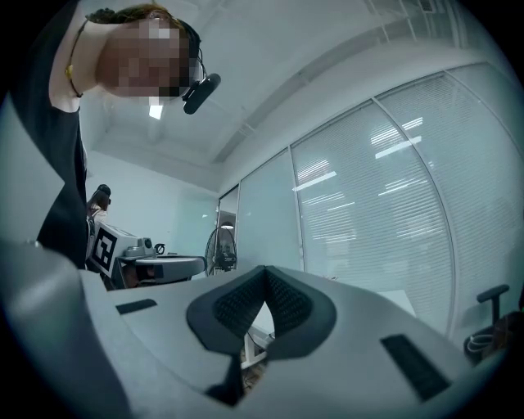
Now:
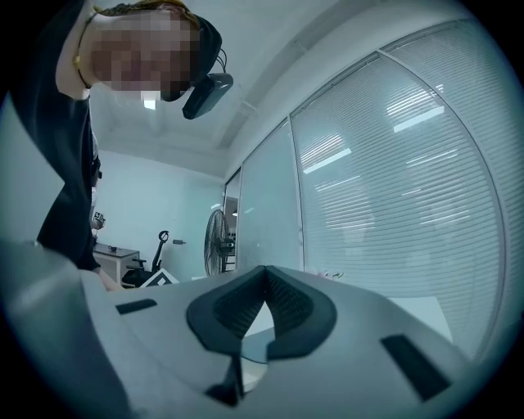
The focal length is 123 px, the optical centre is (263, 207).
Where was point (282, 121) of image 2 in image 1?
[282, 150]
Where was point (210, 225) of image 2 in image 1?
[211, 241]
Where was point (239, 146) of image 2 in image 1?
[236, 163]
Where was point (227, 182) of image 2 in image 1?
[221, 196]
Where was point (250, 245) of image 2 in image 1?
[251, 259]
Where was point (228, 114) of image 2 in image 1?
[228, 132]
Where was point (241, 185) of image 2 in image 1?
[240, 202]
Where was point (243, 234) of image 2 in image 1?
[242, 248]
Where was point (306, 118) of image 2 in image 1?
[305, 151]
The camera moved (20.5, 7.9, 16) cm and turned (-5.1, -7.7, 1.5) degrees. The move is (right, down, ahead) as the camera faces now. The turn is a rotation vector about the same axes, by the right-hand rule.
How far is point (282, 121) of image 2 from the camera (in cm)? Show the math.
In image 1: (282, 150)
Lens distortion: too large to triangulate
Depth ≈ 118.0 cm
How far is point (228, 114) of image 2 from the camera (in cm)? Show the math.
In image 1: (228, 132)
Lens distortion: too large to triangulate
Depth ≈ 189.0 cm
